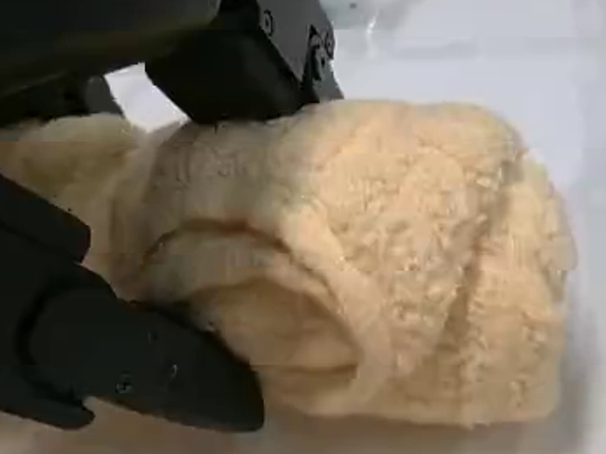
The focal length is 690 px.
closer one? the point at (556,124) / the towel @ (397,252)
the towel @ (397,252)
What's the depth of the point at (344,75) in this frame, in centimetres?
approx. 26.9 centimeters
At what distance from the camera does the point at (493,42) appear, in centimetres?
approx. 26.6 centimeters
If you measured from the camera, would the point at (547,165) or the point at (416,276) be closer?
the point at (416,276)
What's the distance from my viewpoint to the point at (502,259), in centimetres?
approx. 11.5 centimeters
Tell me the distance from the viewpoint to the point at (367,398). In centimetres, please.
approx. 11.8 centimeters
Distance, the towel @ (397,252) to the point at (344,75), in centimetres?
approx. 17.4 centimeters
how far between the point at (556,124) and the point at (367,398)
In centimetres, please.
approx. 13.1 centimeters
